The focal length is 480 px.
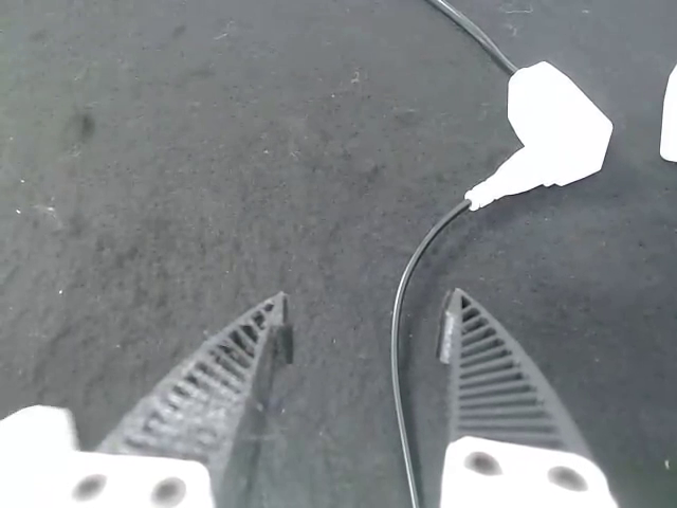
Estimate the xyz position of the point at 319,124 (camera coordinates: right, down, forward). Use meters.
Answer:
(-0.006, -0.063, 0.246)

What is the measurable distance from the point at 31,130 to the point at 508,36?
0.904 feet

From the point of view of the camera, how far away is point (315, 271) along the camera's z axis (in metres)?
0.21

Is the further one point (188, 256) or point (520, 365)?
point (188, 256)

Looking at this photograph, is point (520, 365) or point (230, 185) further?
point (230, 185)

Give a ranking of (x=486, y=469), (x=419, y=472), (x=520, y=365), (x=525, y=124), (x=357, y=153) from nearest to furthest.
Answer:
(x=486, y=469)
(x=520, y=365)
(x=419, y=472)
(x=525, y=124)
(x=357, y=153)

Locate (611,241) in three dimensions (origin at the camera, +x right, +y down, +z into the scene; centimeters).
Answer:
(10.9, -0.2, 18.8)

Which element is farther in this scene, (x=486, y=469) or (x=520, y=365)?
(x=520, y=365)

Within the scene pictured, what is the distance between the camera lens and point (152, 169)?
0.26 meters

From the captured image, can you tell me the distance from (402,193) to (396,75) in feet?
0.23

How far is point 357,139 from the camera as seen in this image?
0.24 meters

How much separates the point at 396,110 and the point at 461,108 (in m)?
0.03

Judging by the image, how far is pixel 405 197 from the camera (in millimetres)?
217

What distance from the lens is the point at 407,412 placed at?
0.18m

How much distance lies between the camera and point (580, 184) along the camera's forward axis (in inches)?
7.96

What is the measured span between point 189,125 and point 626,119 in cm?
21.4

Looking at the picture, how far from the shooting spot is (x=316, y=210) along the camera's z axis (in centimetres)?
22.3

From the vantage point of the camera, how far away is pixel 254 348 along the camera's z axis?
0.11 m

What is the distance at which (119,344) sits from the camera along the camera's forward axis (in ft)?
0.70

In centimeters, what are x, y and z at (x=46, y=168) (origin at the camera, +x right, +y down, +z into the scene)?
(-16.1, -4.4, 27.2)

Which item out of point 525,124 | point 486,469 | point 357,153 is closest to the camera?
point 486,469

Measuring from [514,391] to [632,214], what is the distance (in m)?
0.13

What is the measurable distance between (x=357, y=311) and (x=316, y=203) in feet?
0.19
